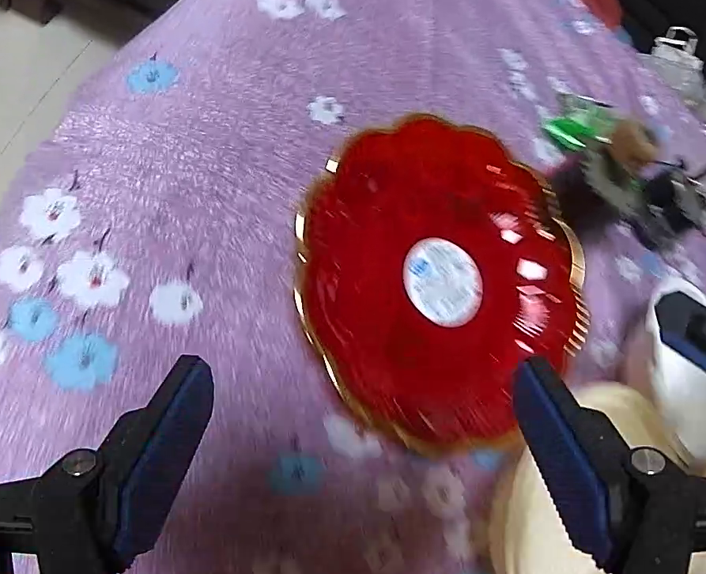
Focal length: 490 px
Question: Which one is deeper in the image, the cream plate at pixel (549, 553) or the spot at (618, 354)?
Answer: the spot at (618, 354)

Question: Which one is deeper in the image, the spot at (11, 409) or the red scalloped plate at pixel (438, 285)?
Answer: the red scalloped plate at pixel (438, 285)

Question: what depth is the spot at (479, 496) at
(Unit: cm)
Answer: 22.4 cm

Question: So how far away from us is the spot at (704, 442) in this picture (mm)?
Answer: 253 mm

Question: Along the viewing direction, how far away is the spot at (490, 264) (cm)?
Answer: 25.2 cm

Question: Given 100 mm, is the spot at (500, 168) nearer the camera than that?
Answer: no

